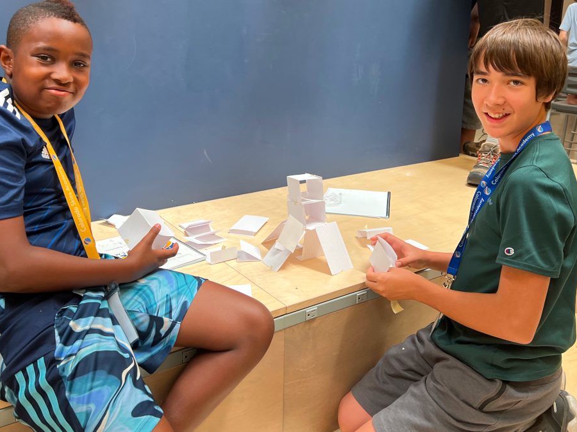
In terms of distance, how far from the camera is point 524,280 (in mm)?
1196

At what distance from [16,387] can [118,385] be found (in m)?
0.20

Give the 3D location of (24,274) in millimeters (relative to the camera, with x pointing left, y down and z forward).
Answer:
(502, 111, 1080)

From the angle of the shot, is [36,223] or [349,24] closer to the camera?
[36,223]

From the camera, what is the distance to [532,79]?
123 centimetres

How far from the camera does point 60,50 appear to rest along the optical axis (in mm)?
1178

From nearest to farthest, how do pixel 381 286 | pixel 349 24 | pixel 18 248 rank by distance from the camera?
1. pixel 18 248
2. pixel 381 286
3. pixel 349 24

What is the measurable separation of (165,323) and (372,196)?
1.45 metres

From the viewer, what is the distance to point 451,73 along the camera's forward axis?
3.16 metres

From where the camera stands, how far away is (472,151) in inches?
132

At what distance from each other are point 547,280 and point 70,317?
3.21ft

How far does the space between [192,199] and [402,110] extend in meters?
1.27

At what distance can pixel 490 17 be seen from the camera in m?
3.13

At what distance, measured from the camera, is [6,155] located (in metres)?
1.08

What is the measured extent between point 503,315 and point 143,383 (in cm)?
77

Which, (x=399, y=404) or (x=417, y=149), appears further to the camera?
(x=417, y=149)

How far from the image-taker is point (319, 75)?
2.67 meters

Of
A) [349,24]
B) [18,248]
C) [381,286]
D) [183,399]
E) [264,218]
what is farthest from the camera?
[349,24]

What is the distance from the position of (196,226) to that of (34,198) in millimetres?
876

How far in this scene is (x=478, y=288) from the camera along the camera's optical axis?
1354mm

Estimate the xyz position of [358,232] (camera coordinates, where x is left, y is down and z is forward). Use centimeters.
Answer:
(-25, 6, 206)

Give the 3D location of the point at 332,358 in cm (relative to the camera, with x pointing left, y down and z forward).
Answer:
(-13, 42, 168)

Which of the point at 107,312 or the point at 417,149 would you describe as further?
the point at 417,149
